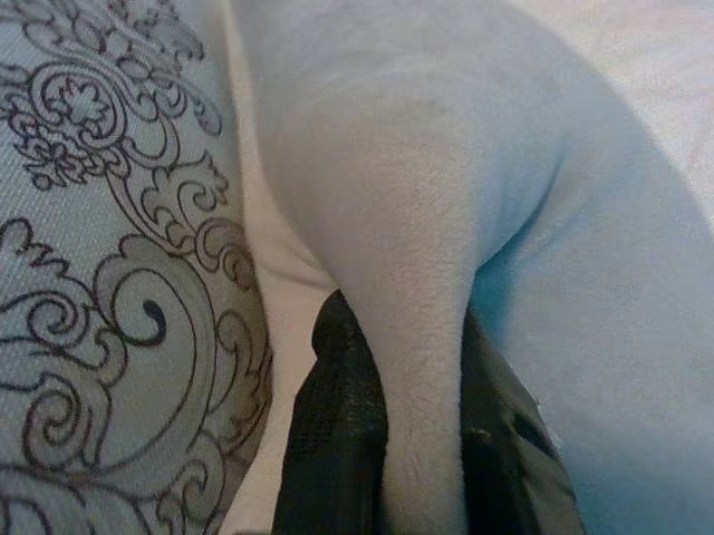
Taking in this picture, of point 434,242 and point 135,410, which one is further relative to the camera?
point 135,410

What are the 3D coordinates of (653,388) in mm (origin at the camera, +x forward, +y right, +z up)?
(94, 61, -25)

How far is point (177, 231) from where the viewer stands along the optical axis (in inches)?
5.93

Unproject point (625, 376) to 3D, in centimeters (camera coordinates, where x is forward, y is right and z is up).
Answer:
(9.5, 5.5, -2.3)

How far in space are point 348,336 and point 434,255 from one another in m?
0.017

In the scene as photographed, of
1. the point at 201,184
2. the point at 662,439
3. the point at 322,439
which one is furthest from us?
the point at 201,184

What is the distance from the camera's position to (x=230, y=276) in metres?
0.154

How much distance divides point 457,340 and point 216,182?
12.9 cm

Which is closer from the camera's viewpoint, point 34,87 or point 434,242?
point 434,242

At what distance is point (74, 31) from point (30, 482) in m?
0.147

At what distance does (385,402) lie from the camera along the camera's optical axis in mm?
62

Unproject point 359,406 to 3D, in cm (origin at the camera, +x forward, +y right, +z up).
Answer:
(6.1, 0.0, -1.8)

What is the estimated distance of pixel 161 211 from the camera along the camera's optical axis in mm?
151

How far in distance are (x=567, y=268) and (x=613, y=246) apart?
15mm

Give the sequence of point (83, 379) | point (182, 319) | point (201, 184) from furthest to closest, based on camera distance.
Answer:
1. point (201, 184)
2. point (182, 319)
3. point (83, 379)

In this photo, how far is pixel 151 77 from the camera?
0.585ft

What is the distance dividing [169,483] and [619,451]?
0.107 meters

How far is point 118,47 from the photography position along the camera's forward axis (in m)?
0.173

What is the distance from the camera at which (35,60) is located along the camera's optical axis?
0.146 metres

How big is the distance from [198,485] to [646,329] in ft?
0.392

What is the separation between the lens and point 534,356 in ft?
0.316

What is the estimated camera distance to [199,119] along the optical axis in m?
0.179

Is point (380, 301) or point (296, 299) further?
point (296, 299)
